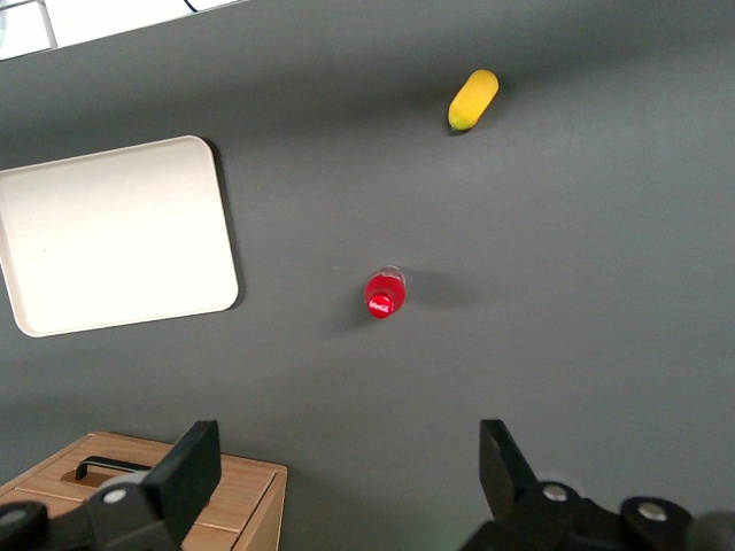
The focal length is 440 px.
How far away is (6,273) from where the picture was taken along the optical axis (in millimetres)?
705

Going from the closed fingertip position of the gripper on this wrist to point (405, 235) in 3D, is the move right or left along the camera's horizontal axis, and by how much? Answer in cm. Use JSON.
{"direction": "right", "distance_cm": 5.8}

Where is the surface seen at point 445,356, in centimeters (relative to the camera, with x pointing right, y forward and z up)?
(10.9, 67.1, -12.2)

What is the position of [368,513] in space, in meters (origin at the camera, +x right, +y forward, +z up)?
(-0.008, 0.714, -0.386)

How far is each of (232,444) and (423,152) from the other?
0.549 m

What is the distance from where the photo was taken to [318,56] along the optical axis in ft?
2.063

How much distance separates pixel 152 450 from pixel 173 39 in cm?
62.5

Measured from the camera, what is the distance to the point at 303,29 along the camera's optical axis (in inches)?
24.63

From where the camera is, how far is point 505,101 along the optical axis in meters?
0.619

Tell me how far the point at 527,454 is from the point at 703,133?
0.526 metres

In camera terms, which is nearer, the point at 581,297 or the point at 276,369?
the point at 581,297

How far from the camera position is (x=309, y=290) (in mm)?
674

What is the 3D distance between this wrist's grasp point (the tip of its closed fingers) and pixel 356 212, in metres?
0.520

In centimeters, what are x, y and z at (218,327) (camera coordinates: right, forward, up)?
(-24.1, 69.1, -8.1)

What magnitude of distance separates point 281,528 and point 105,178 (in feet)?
2.063

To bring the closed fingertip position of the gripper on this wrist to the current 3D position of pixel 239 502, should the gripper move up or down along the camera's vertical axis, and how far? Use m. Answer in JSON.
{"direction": "down", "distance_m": 0.257}

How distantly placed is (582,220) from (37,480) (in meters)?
0.836

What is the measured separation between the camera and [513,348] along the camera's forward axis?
66.3cm

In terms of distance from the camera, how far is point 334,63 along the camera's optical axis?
628mm

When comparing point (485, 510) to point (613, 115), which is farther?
point (485, 510)

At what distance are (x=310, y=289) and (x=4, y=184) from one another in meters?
0.511

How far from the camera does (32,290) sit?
0.707 metres

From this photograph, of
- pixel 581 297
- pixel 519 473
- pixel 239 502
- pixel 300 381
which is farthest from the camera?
pixel 300 381

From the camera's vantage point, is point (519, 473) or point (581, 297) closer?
point (519, 473)

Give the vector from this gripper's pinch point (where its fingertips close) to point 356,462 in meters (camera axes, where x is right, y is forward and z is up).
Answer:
(-0.017, 0.549, -0.244)

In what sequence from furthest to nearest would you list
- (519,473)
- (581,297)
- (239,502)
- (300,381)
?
1. (300,381)
2. (581,297)
3. (239,502)
4. (519,473)

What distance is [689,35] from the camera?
0.592 meters
